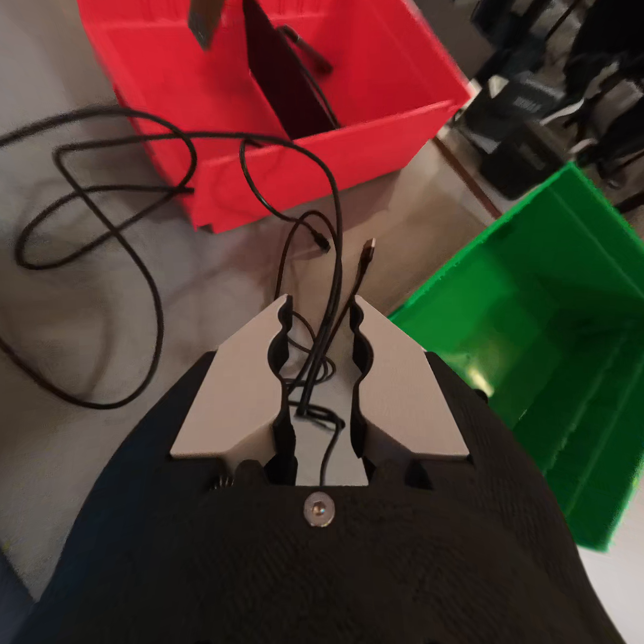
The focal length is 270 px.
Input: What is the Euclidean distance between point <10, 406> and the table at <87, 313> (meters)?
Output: 0.080 meters.
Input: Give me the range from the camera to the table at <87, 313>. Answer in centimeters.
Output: 22.3 centimeters.
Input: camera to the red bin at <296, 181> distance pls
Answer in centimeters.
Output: 24.7 centimeters.
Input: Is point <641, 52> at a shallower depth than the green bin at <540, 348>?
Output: No.
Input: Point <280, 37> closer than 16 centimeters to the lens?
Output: No.
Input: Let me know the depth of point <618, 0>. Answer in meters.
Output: 1.071 meters.
